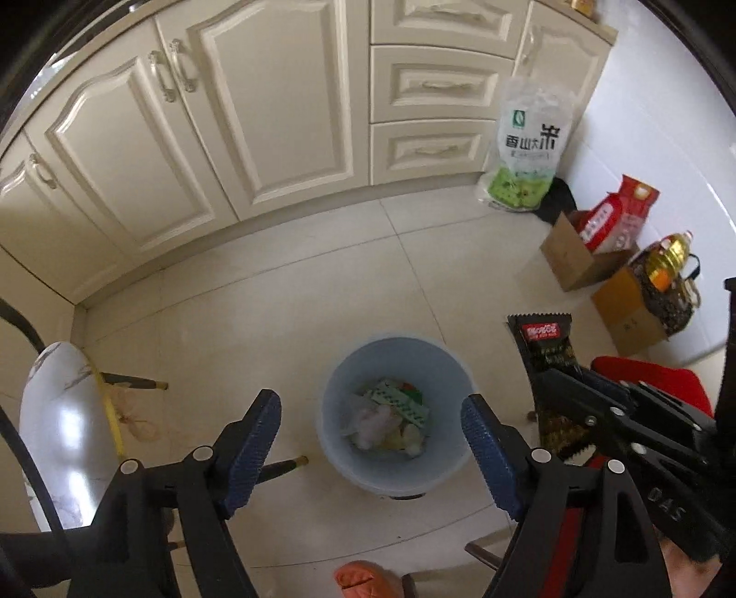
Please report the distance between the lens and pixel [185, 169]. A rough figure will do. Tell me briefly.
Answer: I'd estimate 56 cm.
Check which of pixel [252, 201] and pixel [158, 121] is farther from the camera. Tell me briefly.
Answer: Probably pixel [252, 201].
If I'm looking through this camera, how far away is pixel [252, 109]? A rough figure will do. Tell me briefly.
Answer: Somewhere near 50 cm.
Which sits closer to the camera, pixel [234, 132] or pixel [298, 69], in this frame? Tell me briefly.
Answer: It's pixel [298, 69].
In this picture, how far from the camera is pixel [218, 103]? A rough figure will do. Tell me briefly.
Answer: Roughly 45 cm from the viewpoint.
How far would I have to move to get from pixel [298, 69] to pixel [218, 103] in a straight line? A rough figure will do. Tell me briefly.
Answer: It comes to 18 cm.
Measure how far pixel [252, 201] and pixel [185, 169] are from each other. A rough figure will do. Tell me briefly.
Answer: approx 22 cm
